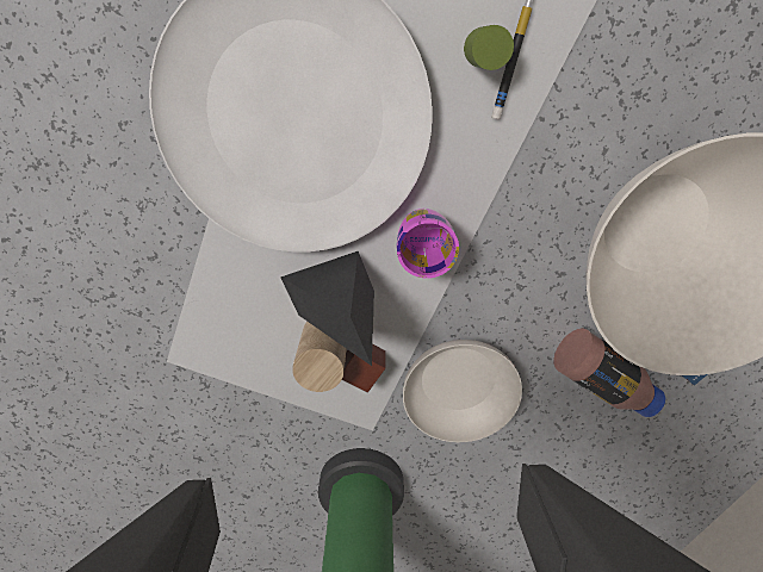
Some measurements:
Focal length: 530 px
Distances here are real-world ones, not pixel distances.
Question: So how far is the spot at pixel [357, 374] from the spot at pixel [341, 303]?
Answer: 12.2 centimeters

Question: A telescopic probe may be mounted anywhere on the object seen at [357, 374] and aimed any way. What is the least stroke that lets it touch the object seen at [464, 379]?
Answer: 2.2 centimeters

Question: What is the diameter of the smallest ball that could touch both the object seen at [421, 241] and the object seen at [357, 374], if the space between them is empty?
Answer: 9.6 centimeters

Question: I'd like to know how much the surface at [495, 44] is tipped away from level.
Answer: 0°

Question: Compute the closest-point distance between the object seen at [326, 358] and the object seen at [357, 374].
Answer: 0.5 centimeters

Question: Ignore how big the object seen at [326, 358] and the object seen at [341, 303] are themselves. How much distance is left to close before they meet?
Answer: 0.5 centimeters

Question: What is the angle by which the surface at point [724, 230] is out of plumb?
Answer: 30°

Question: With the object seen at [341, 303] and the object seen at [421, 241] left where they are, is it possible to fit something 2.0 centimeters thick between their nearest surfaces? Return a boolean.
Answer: True

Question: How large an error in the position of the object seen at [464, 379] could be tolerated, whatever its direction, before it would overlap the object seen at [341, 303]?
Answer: 6.8 centimeters

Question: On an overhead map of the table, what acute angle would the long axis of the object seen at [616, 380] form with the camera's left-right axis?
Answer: 35°

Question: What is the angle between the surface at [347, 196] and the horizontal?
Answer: 18°

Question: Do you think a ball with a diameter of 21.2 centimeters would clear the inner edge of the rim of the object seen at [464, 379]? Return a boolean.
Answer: False

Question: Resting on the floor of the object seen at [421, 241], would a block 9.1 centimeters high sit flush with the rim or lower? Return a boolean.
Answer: False

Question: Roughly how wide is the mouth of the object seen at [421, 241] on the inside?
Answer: 4.2 centimeters

